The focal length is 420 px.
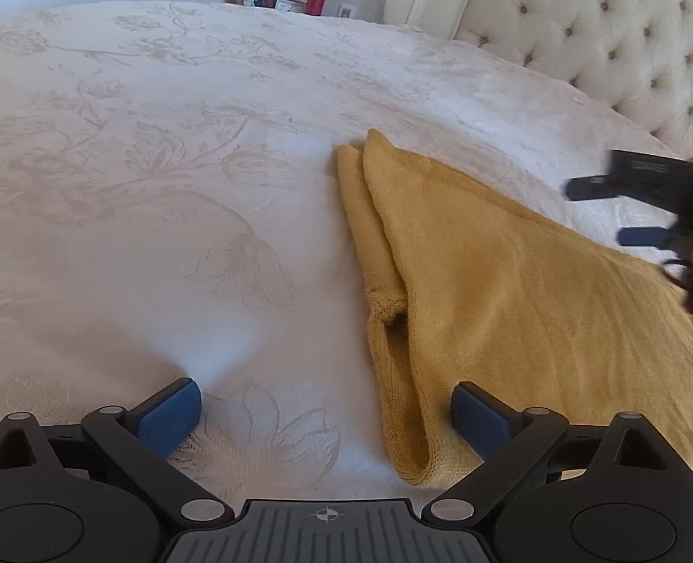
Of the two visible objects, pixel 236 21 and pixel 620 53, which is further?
pixel 620 53

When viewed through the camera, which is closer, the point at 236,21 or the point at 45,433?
the point at 45,433

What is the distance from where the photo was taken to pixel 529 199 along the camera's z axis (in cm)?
37.5

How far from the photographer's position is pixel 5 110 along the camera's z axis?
21.5 cm

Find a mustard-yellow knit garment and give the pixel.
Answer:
[518,296]

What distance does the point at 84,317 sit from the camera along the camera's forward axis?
0.129 metres

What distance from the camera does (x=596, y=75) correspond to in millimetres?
1071

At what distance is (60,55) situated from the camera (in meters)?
0.303

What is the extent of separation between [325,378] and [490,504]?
94mm

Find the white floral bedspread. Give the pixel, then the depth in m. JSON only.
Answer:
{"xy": [115, 182], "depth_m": 0.197}

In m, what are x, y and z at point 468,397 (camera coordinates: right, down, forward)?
(0.038, 0.036, 0.125)

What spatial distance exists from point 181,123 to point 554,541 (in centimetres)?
30.1

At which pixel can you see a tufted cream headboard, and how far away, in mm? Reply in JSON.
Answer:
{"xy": [615, 24], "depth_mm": 957}

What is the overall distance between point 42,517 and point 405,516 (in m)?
0.059

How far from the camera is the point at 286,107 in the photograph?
34.3cm

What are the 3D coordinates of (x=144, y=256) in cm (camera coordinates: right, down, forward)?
(-8.6, -1.1, 16.6)

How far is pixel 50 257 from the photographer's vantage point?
0.476ft

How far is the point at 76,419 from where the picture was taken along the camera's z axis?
0.100 meters

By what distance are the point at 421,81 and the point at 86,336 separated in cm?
68.1

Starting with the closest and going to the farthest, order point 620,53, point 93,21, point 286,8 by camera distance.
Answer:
point 93,21 < point 620,53 < point 286,8
